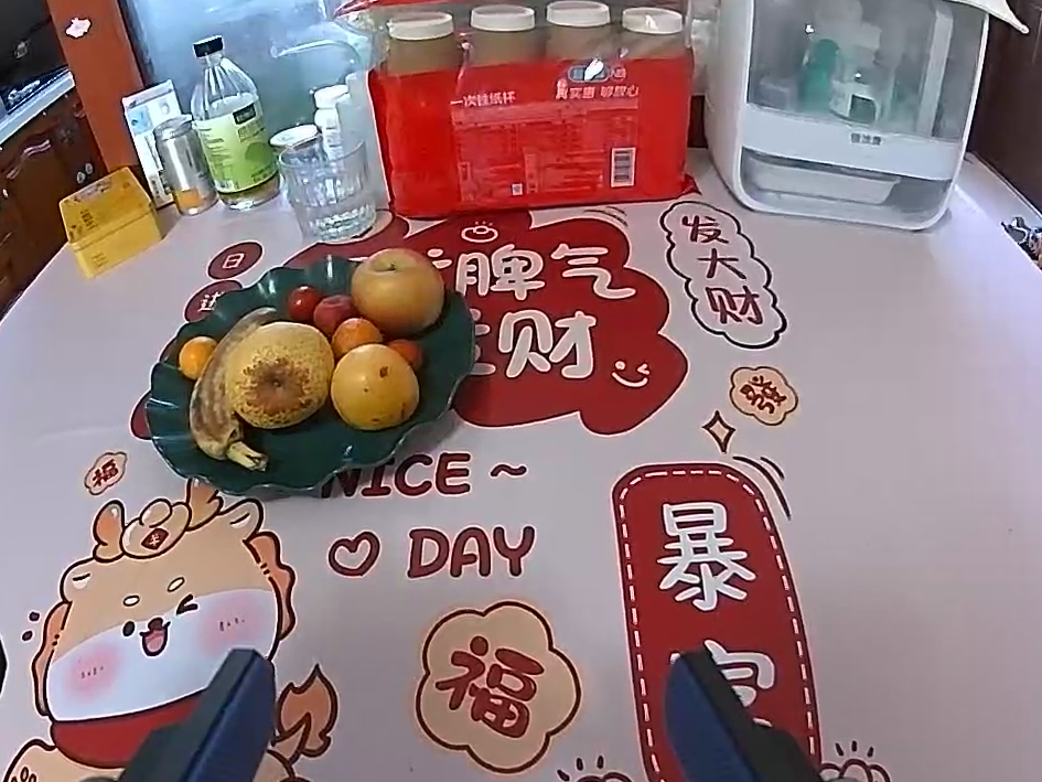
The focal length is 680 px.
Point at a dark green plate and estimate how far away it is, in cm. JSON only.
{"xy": [322, 446], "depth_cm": 42.7}
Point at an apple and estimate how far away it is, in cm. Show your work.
Location: (396, 287)
Edges: (374, 321), (425, 257)
Apparent size = √((425 − 374)² + (321 − 257)²) = 82 px
Actual size ≈ 5.8 cm
Distance from the camera = focal length × actual size ÷ apparent size = 680 × 5.8 ÷ 82 = 48.1 cm
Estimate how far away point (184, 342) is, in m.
0.494
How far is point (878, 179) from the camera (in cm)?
51.6
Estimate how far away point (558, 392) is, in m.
0.447
